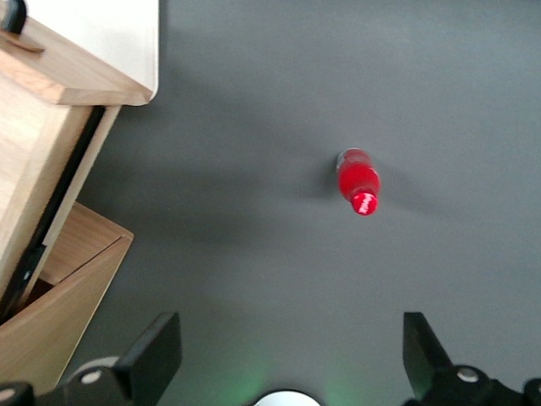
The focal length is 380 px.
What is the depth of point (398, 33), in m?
0.53
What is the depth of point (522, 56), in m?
0.54
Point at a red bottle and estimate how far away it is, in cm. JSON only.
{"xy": [358, 177], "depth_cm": 44.8}
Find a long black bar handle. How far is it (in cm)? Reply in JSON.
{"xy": [14, 22], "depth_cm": 29.0}
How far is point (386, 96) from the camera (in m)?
0.56
